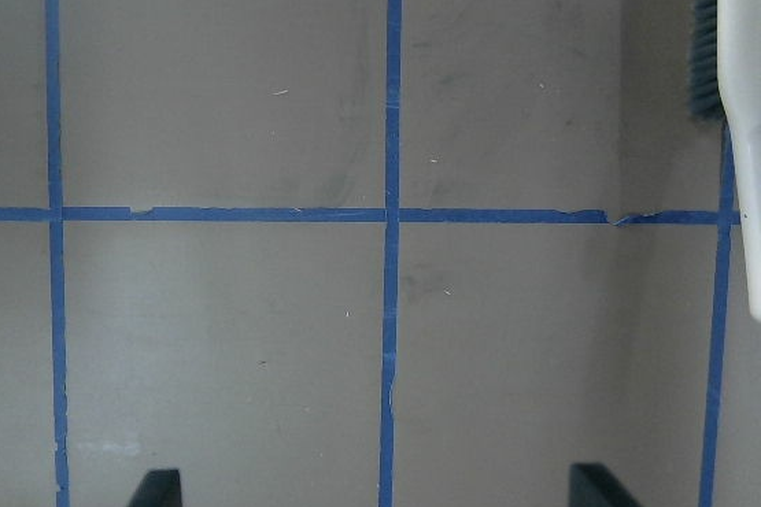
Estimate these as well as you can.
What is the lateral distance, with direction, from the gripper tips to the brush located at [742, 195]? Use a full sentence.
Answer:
Measured sideways from the fingers, the position of the brush located at [742, 195] is 9.6 inches to the right.
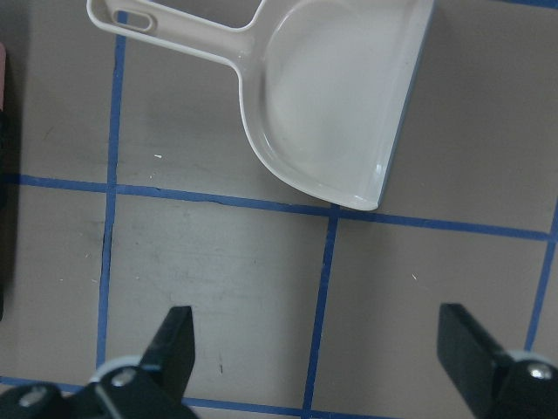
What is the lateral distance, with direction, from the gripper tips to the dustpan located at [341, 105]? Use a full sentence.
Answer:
Measured sideways from the fingers, the position of the dustpan located at [341, 105] is 1.5 inches to the right.
